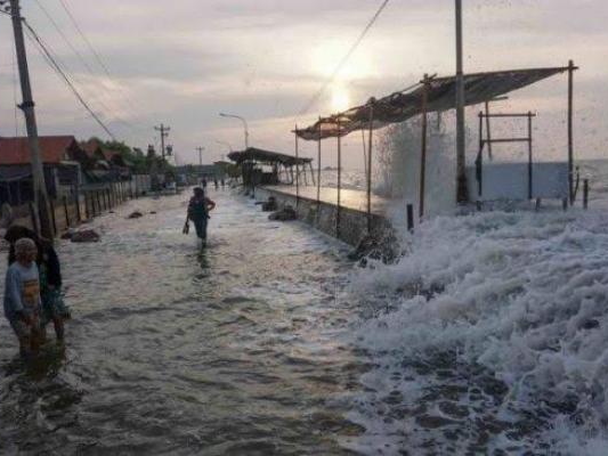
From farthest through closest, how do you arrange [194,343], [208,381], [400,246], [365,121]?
[365,121]
[400,246]
[194,343]
[208,381]

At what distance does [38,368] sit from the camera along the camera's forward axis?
7040mm

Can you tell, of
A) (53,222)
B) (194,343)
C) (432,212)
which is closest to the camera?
(194,343)

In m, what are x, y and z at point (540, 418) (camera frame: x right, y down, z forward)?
(2.00, 1.62, 5.19)

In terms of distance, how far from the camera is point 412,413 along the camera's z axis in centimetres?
548

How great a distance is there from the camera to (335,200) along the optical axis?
940 inches

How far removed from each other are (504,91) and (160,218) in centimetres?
2015

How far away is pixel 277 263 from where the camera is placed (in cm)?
1458

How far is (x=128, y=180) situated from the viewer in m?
58.5

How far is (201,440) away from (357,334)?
11.0 ft

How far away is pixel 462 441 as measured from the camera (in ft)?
16.1

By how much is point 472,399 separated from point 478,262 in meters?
3.54

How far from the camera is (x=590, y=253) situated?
8.03 meters

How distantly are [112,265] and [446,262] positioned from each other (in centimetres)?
925

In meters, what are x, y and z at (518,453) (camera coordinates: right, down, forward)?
(1.62, 1.71, 4.64)

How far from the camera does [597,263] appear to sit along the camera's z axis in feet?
24.0

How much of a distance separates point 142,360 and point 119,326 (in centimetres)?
193

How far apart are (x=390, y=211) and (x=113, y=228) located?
1366cm

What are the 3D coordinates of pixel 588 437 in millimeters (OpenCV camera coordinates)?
(2199, 1621, 4761)

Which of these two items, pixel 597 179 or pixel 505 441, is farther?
pixel 597 179

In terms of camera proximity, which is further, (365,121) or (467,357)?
(365,121)

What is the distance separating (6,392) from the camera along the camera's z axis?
20.8 feet

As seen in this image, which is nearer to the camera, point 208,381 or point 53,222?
point 208,381
